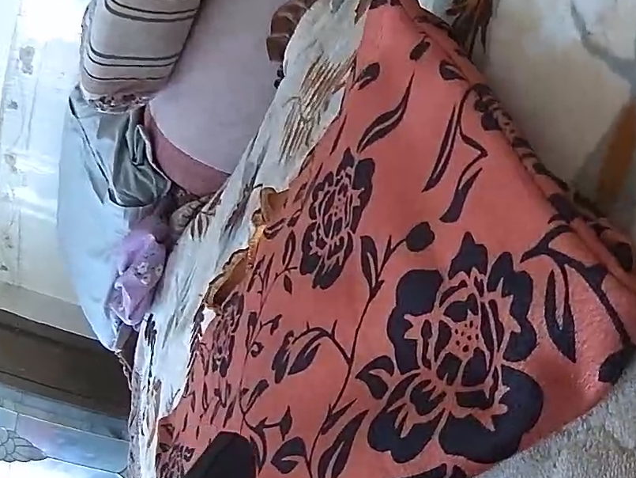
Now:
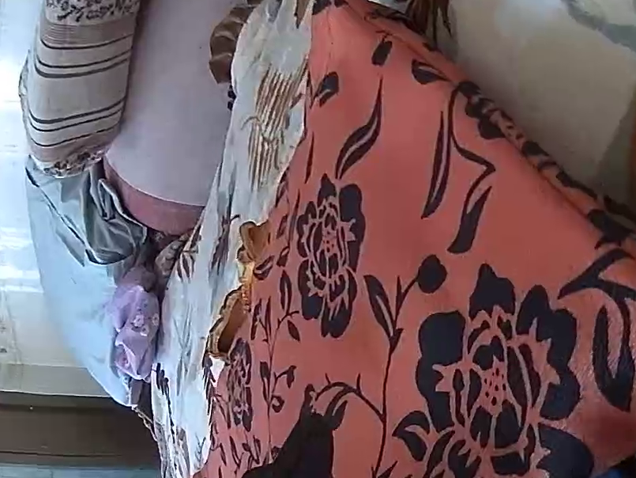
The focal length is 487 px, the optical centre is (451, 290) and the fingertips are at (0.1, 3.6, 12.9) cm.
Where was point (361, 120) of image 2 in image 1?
[390, 105]
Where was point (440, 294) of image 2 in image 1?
[425, 254]
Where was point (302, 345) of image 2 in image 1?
[292, 296]
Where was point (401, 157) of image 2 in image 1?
[415, 138]
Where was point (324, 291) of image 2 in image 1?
[323, 250]
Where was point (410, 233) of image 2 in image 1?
[409, 202]
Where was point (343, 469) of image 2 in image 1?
[301, 407]
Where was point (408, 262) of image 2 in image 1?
[401, 225]
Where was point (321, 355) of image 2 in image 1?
[306, 305]
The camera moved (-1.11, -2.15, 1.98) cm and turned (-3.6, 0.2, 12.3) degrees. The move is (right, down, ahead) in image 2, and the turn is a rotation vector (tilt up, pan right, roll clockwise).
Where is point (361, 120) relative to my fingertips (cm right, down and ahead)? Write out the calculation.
In image 1: (390, 105)
Lens distortion: too large to triangulate
Depth by eye ≈ 18.7 cm
Right of the camera ≈ -3.6 cm
Down from the camera ≈ -6.9 cm
Offset = (right, down, depth) − fingertips = (-3.6, -6.9, 18.7) − (0.1, 3.6, 12.9) = (-3.7, -10.5, 5.8) cm
Would the fingertips close on that exact spot? no
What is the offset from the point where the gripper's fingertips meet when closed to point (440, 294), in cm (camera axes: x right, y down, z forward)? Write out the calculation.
In image 1: (425, 254)
Lens distortion: small
With the camera's turn undone = (425, 254) rotated by (3.6, -0.2, -12.3) degrees = (413, 230)
Shift in y = 230 − 294 = -64 px
Pixels from centre = 230 − 290 = -60 px
Depth = (focal length × move down − pixels from centre × move ahead) ÷ shift = (487 × (-2.15) − (-60) × 1.98) ÷ (-64) = (-1047.05 − (-118.8)) ÷ (-64) = -928.25 ÷ (-64) = 14.5 cm
Right of the camera = (x − centre x) × depth ÷ focal length = (440 − 451) × 14.5 ÷ 487 = -0.3 cm
Down from the camera = (y − centre y) × depth ÷ focal length = (294 − 290) × 14.5 ÷ 487 = 0.1 cm
Offset = (right, down, depth) − fingertips = (-0.3, 0.1, 14.5) − (0.1, 3.6, 12.9) = (-0.4, -3.5, 1.6) cm
Would the fingertips close on that exact spot? no
